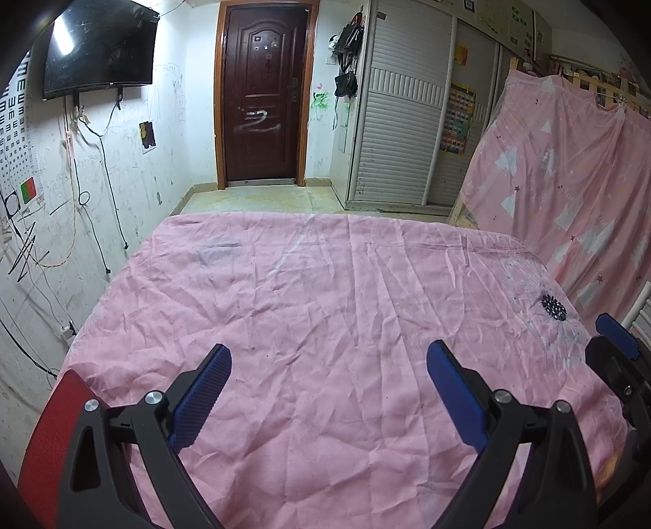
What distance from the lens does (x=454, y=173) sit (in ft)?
6.709

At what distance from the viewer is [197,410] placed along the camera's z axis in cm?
7.4

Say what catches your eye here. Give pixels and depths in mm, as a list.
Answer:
- brown door (264,94): 1878 mm
- wrinkled pink sheet (325,292): 213 mm

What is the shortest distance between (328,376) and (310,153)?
2.522 meters

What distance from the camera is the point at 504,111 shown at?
1.063 m

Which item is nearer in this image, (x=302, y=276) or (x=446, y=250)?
(x=302, y=276)

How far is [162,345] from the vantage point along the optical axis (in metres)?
0.150

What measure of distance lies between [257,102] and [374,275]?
2485mm

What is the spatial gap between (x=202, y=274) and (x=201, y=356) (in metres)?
0.090

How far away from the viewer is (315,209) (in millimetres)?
2069

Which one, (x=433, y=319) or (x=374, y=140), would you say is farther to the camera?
(x=374, y=140)

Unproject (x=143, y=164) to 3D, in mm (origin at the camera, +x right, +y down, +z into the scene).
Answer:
(-1198, -738, 1185)

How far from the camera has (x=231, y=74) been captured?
1.647m

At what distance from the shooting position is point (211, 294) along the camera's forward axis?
196 millimetres

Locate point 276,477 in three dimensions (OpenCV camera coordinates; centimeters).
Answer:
(-2.6, 10.5, 9.8)

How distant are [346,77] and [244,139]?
1.200 meters

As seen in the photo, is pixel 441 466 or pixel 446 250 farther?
pixel 446 250

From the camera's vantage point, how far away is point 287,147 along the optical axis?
227.0 centimetres
